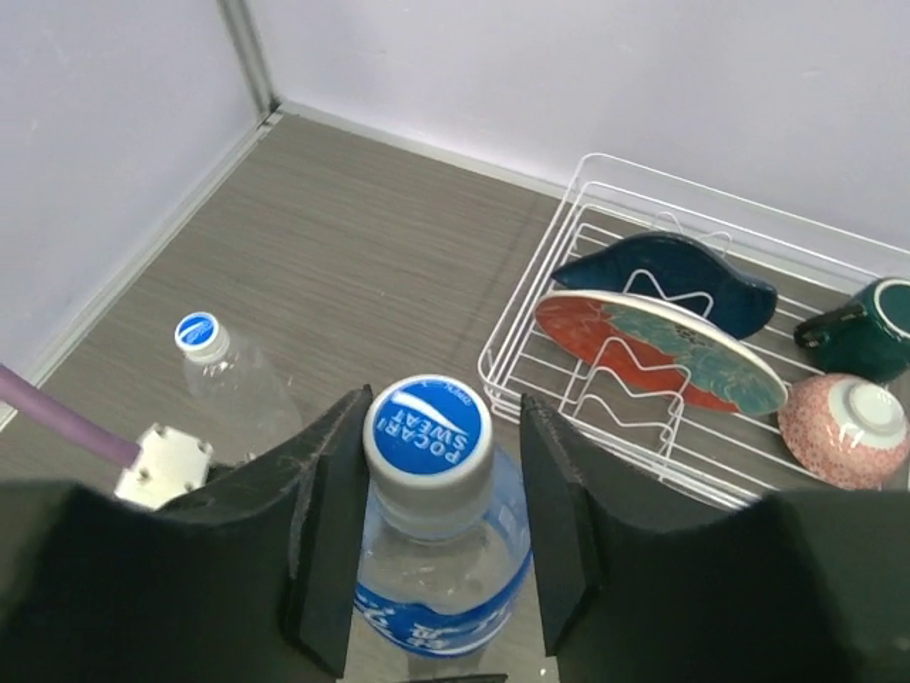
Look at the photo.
Moving sideways, through which edge could the red patterned plate at pixel (668, 349) leave the frame only after the longer trip: left or right?
Answer: left
In a horizontally flipped, selfie-style version of this photo, is the red patterned plate at pixel (668, 349) on the right or left?
Answer: left
